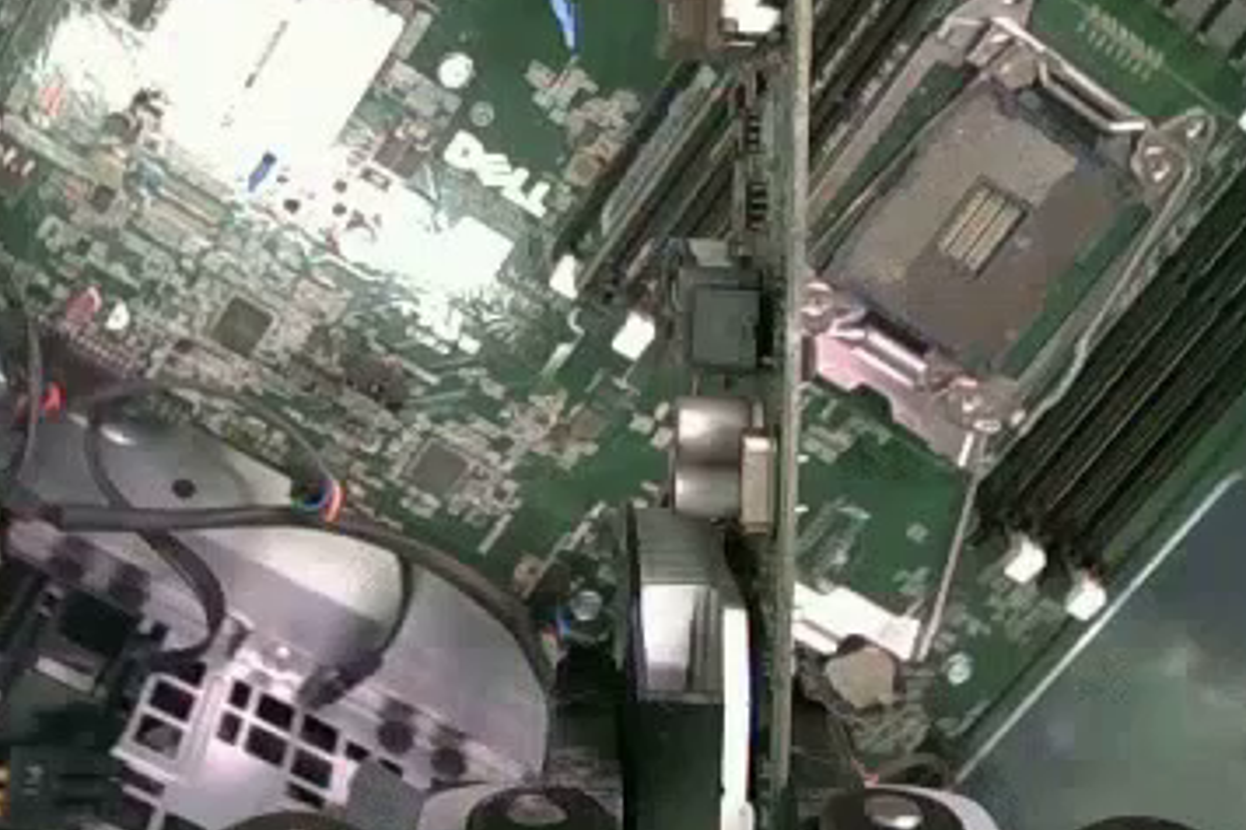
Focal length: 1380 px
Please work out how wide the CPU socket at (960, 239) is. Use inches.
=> 3.1 inches
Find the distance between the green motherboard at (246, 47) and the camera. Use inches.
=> 13.2 inches
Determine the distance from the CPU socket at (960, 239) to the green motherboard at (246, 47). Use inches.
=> 7.1 inches
